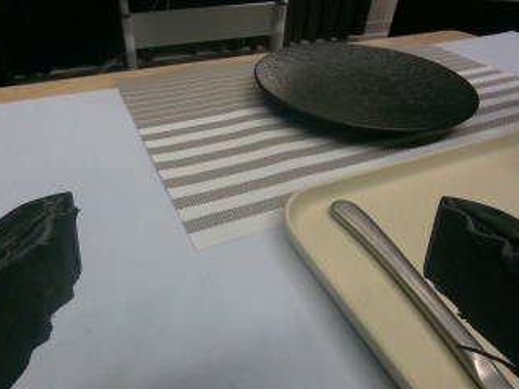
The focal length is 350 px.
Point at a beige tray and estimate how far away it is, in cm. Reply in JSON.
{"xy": [330, 201], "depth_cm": 23.2}
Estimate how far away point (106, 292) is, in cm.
18.2
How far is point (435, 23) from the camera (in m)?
1.219
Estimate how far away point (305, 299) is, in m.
0.181
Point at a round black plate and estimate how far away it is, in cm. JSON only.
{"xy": [365, 86], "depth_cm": 36.7}
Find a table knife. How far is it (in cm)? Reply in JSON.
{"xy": [403, 274], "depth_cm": 18.6}
